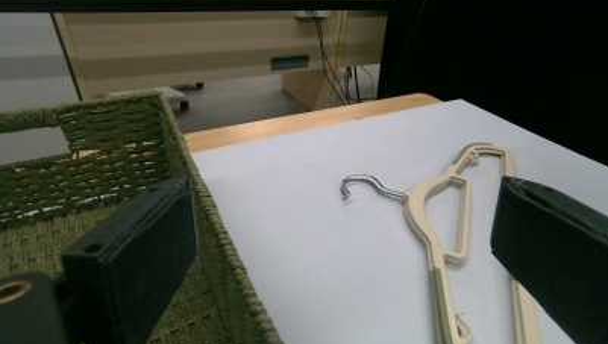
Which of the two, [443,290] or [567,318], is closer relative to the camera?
[567,318]

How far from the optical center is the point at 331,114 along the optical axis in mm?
649

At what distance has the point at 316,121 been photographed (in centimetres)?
61.4

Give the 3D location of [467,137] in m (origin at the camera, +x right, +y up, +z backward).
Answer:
(0.285, 0.061, -0.564)

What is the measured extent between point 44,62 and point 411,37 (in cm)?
136.5

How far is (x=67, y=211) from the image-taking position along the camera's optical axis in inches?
13.39

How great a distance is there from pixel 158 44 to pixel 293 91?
1008 mm

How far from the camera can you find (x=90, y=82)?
4.108ft

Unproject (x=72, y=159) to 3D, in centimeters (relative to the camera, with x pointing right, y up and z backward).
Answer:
(-22.7, 1.2, -32.3)

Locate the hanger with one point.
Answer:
(441, 240)

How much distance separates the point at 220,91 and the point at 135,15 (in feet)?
3.20

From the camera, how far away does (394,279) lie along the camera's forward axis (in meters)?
0.31

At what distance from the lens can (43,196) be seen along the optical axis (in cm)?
32.6

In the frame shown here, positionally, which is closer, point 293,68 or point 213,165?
point 213,165

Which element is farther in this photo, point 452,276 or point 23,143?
point 23,143

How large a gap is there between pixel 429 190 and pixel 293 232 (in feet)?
0.63

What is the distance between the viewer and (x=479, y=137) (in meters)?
0.57

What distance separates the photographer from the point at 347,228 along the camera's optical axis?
0.36 metres
